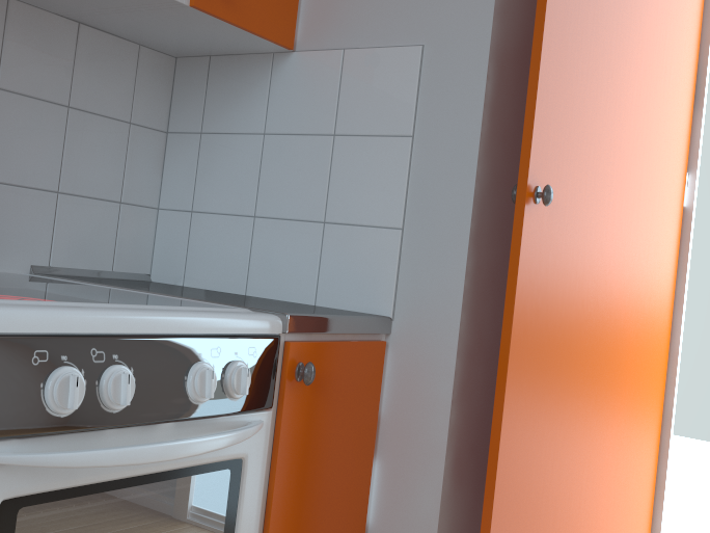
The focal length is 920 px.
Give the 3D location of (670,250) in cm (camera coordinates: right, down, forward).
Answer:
(78, -4, 236)

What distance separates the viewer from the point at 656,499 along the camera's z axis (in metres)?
2.44

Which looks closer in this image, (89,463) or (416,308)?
(89,463)

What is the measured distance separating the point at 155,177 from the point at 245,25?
19.6 inches

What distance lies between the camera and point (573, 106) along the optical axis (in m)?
1.84

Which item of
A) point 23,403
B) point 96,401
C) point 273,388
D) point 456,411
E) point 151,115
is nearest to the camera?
point 23,403

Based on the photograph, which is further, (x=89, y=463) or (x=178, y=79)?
(x=178, y=79)

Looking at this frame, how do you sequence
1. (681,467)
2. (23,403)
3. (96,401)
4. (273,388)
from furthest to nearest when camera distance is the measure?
(681,467) → (273,388) → (96,401) → (23,403)

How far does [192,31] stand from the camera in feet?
6.31

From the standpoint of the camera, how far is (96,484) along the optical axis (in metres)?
1.21

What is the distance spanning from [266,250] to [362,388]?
0.42m

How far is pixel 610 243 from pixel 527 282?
0.40m

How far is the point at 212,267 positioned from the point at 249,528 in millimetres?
740

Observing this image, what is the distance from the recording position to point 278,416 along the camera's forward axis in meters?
1.56

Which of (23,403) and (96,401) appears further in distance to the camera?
(96,401)

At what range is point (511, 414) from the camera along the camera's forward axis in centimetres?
174

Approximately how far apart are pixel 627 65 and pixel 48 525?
5.03ft

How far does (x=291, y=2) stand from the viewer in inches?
77.9

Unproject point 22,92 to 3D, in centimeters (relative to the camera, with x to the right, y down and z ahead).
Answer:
(-68, -35, 182)

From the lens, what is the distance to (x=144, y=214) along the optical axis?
2162 mm

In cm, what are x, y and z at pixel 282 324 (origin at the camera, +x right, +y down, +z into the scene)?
(-12, 10, 155)

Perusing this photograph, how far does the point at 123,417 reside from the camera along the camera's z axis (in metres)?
1.21

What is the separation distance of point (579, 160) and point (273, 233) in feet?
2.15
